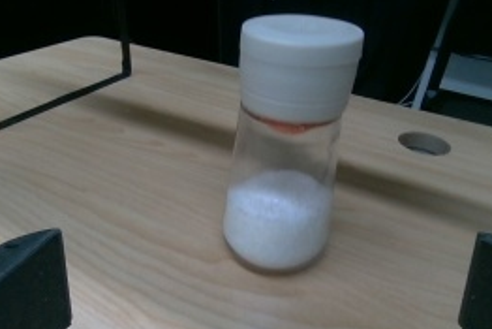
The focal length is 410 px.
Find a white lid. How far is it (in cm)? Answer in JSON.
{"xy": [301, 49], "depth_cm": 15.6}
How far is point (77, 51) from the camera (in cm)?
49.7
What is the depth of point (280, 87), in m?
0.166
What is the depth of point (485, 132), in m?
0.364
